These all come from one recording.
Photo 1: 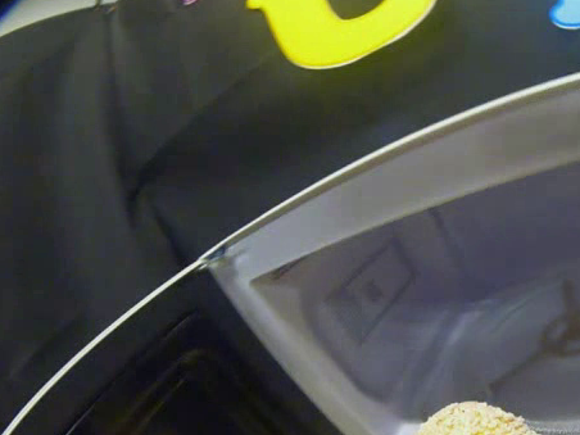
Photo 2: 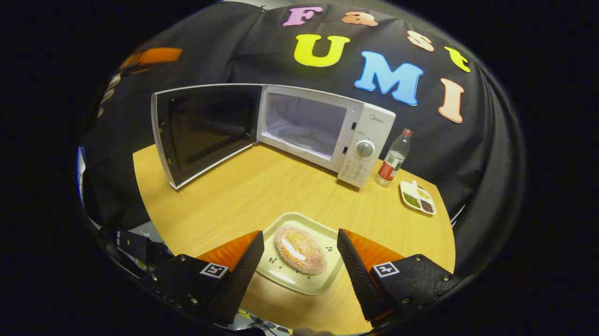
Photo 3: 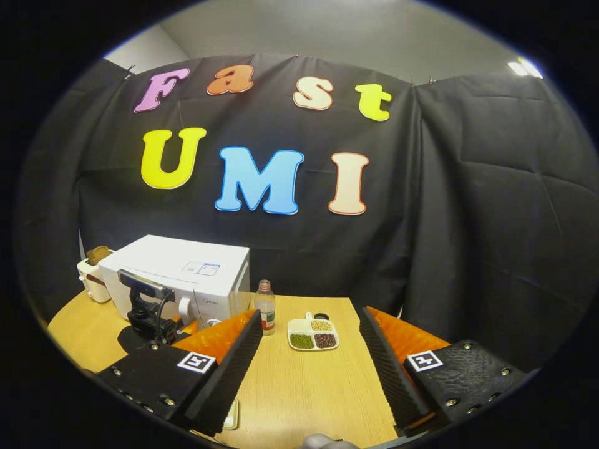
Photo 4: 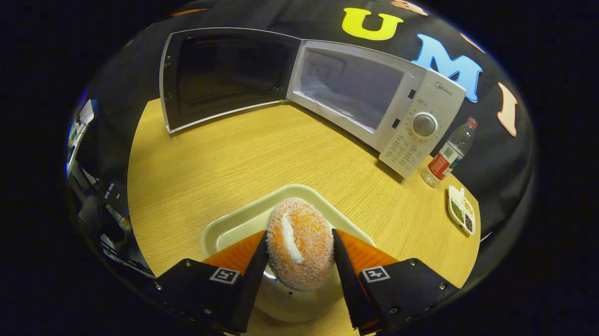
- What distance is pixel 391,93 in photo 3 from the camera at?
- ~77.8 centimeters.
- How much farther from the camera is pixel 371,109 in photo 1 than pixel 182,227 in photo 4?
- 47.8 centimeters.
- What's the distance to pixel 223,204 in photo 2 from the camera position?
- ~28.3 centimeters.
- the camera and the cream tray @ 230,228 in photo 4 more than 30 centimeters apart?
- No.
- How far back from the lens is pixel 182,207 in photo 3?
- ~75.8 centimeters.
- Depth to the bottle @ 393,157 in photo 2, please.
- ~40.9 centimeters.
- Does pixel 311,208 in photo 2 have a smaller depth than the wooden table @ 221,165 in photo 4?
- No.
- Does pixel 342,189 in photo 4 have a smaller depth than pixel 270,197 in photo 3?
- Yes.
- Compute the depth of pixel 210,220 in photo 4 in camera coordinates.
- ~15.9 centimeters.
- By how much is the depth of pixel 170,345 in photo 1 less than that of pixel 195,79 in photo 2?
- 43.6 centimeters.
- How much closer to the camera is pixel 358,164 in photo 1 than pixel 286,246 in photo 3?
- 66.6 centimeters.
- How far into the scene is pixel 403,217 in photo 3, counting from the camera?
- ~82.5 centimeters.
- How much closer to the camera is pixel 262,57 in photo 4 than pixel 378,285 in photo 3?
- 57.8 centimeters.
